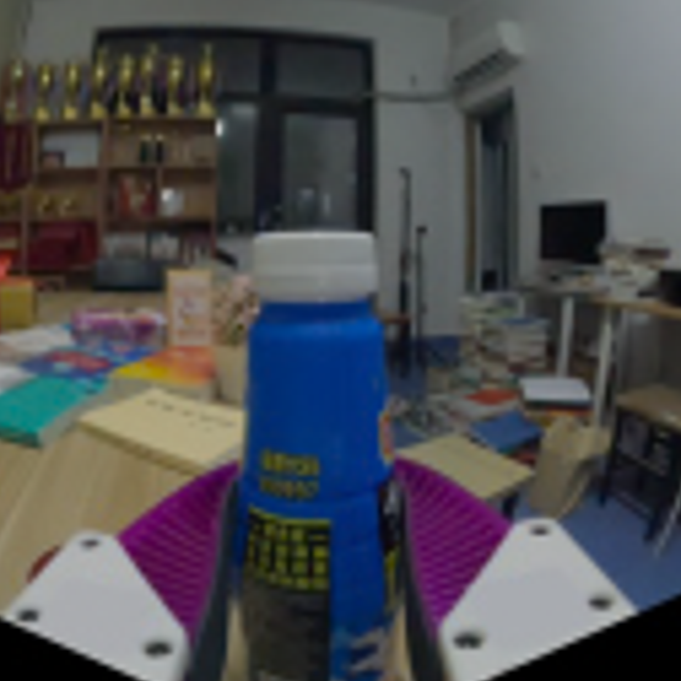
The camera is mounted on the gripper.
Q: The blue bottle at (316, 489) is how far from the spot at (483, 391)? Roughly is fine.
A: 2.1 meters
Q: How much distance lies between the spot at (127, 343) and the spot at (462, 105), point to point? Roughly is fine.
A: 3.7 meters
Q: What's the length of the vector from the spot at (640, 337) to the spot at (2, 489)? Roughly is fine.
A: 2.6 meters
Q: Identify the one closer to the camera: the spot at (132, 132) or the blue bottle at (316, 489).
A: the blue bottle at (316, 489)
